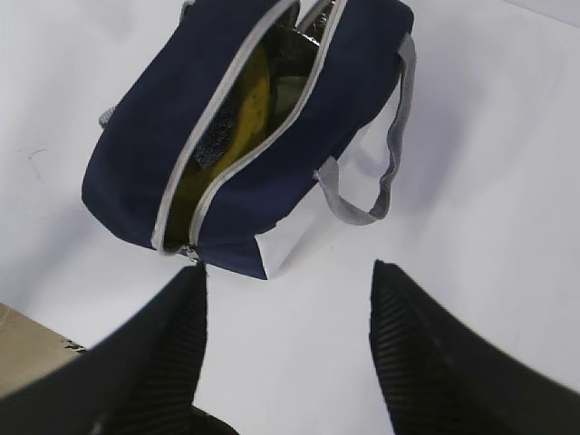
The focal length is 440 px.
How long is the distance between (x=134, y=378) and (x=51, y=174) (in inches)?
19.94

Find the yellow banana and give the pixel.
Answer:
(249, 91)

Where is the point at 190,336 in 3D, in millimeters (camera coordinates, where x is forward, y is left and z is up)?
(101, 23, -31)

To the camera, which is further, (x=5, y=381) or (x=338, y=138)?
(x=5, y=381)

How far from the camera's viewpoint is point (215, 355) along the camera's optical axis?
444 millimetres

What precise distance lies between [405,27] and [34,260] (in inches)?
17.02

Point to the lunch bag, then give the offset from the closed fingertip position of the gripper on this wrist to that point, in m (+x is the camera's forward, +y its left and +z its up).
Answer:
(155, 146), offset (0.169, 0.088, 0.061)

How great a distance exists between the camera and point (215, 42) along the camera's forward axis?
0.30 meters

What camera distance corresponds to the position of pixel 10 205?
498mm

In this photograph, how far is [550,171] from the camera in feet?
1.63

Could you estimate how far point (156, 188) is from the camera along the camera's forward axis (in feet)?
0.97

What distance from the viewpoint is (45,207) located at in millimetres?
496

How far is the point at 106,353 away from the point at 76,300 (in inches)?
17.27

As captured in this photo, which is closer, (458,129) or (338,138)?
(338,138)

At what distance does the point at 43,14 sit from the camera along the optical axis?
1.888ft

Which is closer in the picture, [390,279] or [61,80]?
[390,279]

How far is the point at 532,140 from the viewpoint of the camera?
0.51m

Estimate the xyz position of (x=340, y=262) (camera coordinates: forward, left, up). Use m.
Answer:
(0.470, -0.051, -0.065)

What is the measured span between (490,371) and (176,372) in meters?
0.06
